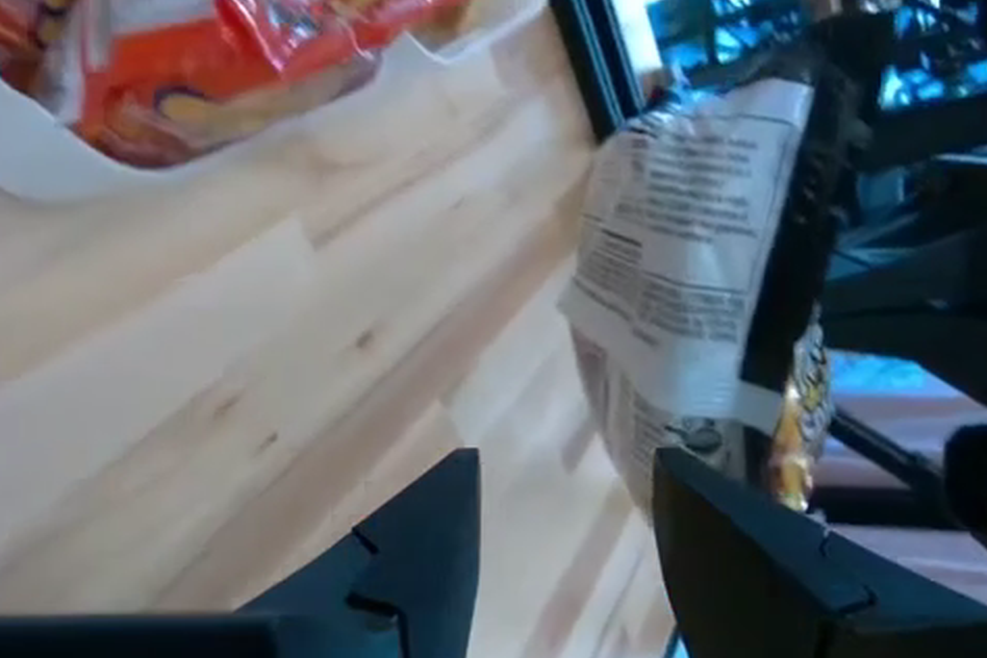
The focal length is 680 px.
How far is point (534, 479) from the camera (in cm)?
48.3
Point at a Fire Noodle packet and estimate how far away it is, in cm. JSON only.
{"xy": [709, 232], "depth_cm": 12.2}
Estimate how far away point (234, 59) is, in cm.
15.2
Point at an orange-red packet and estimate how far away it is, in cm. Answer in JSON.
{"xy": [9, 13], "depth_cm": 18.1}
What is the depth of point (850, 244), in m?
0.190
